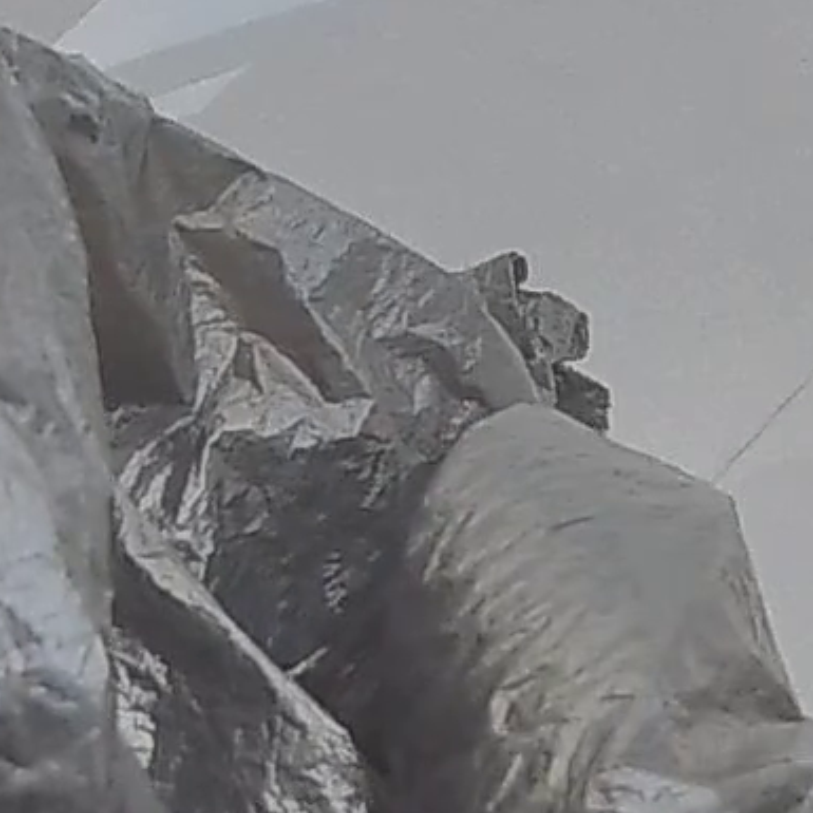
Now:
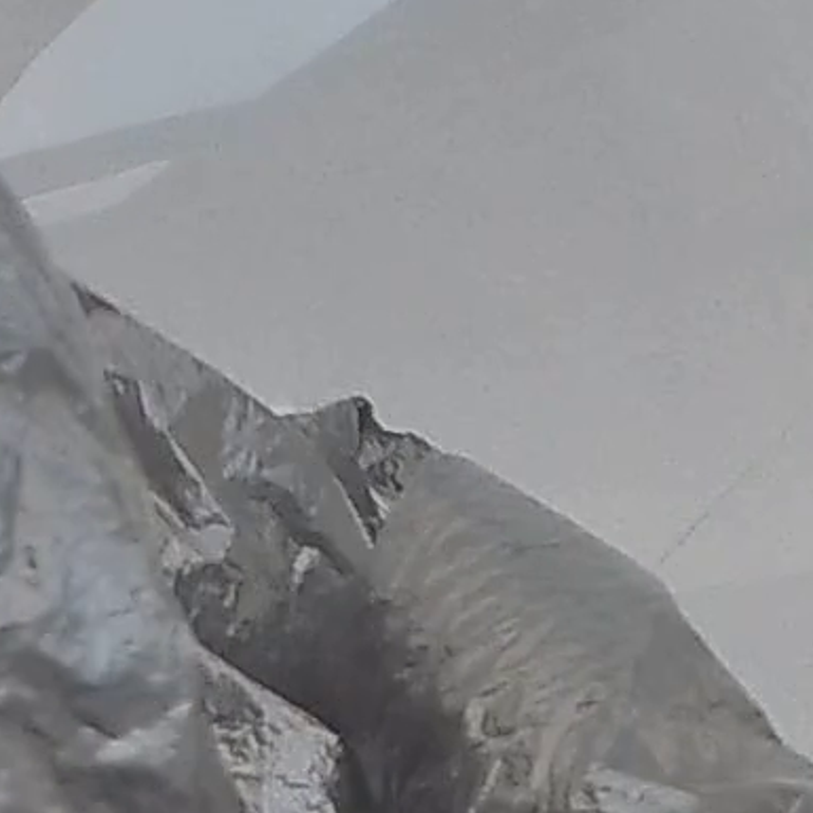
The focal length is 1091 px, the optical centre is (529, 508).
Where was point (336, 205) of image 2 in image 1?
[441, 87]
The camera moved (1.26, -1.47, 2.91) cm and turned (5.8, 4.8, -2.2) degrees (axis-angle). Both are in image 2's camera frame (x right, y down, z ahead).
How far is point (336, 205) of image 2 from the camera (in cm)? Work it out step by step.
In image 1: (441, 87)
Lens distortion: too large to triangulate
Depth ~ 56.3 cm
